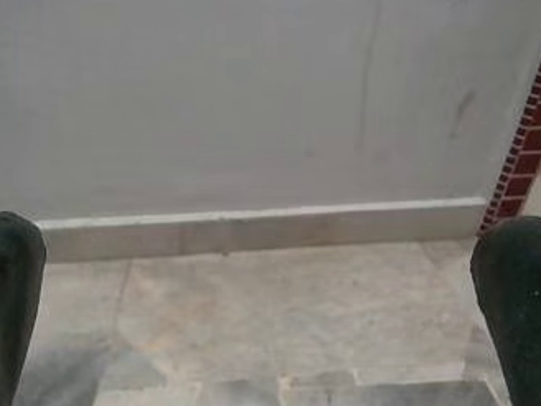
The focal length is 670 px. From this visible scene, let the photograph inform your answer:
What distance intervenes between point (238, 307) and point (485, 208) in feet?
1.643

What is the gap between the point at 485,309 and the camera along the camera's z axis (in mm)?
105

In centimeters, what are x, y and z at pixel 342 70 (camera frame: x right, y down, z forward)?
(10.8, -20.6, 105.2)

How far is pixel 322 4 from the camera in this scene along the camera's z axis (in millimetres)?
983

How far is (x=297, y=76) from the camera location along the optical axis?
1041 mm

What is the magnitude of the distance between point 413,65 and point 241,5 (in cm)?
29.5

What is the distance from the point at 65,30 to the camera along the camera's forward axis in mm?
921

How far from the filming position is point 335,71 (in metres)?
1.052

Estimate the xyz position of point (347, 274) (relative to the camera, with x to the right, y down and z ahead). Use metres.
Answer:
(0.130, 0.124, 1.187)

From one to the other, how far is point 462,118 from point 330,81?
0.249 m

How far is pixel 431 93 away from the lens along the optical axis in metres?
1.112

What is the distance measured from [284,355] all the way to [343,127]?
1.242ft

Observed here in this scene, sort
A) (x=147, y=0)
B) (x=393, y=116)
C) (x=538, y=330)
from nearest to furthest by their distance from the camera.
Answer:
(x=538, y=330) < (x=147, y=0) < (x=393, y=116)

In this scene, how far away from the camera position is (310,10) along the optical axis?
98.4 cm

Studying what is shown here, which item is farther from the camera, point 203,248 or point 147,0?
point 203,248

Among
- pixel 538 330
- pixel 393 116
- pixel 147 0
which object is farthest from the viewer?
pixel 393 116

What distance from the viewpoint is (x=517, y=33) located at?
1.078 meters

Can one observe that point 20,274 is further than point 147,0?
No

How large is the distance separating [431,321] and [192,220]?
0.427 metres

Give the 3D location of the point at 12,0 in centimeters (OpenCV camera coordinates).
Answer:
(-35.4, -27.8, 88.4)

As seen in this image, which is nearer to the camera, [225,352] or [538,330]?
[538,330]

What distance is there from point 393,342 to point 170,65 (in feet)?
1.801

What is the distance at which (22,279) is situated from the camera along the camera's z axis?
0.292 feet
